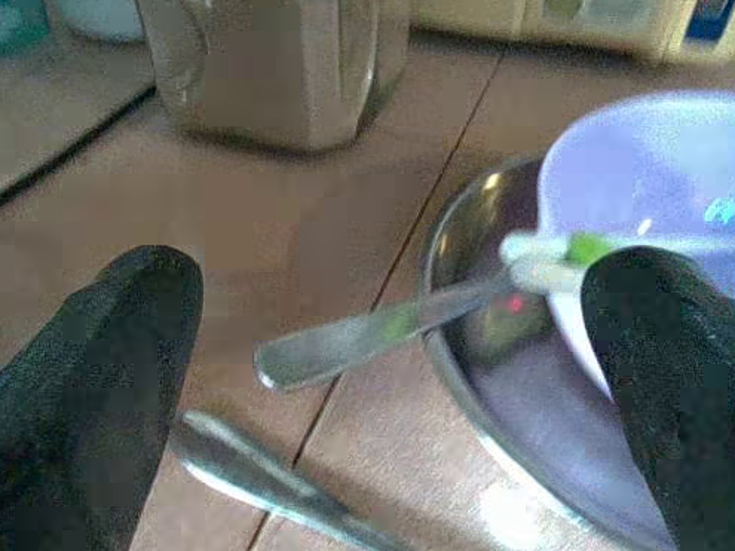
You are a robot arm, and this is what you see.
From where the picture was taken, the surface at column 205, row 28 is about 0.26 meters away.
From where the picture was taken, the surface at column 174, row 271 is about 0.09 meters away.
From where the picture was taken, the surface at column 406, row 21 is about 0.31 meters away.
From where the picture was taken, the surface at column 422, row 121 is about 0.32 meters away.
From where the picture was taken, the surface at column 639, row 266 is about 0.09 meters away.
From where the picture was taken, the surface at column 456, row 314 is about 0.19 meters away.
